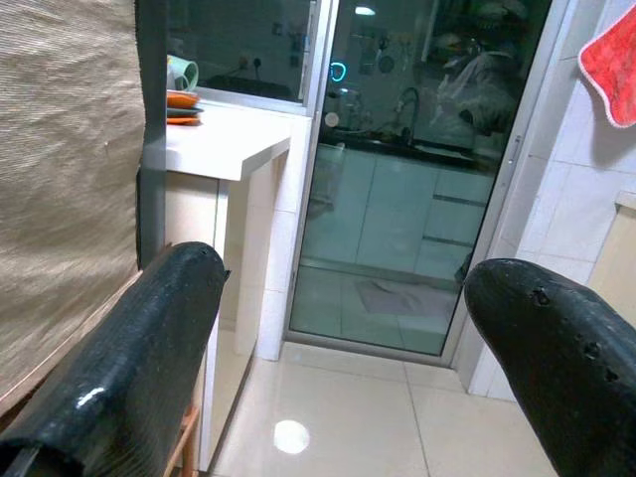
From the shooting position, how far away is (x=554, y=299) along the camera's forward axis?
0.237 feet

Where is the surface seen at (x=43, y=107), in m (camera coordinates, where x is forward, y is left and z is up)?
(0.284, 0.194, 0.090)

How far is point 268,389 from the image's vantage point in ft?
3.741

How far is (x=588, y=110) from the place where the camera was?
91.2 centimetres

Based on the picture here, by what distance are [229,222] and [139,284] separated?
63.0 centimetres

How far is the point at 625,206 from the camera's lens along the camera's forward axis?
0.933m

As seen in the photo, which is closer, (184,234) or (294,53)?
(184,234)

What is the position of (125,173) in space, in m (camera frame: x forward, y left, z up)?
(0.398, 0.190, 0.061)

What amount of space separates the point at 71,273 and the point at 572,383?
37.7cm

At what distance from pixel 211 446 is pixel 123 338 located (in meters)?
0.967

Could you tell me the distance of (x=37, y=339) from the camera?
317 mm

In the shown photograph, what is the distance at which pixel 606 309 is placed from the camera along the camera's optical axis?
67 mm

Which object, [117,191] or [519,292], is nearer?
[519,292]

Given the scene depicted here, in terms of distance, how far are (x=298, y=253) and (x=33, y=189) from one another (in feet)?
3.086

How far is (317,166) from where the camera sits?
1.215 meters

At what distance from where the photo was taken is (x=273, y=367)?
1226 millimetres

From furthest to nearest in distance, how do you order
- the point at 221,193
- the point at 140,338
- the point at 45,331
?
the point at 221,193, the point at 45,331, the point at 140,338

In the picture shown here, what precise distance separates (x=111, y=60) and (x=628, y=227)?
42.80 inches

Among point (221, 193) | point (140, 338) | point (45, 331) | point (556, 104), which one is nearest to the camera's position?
point (140, 338)

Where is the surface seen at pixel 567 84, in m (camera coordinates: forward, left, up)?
(0.924, -0.584, 0.348)

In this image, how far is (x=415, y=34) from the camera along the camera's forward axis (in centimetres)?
106.0

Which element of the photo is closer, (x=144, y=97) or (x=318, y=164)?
(x=144, y=97)

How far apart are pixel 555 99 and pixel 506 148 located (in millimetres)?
158
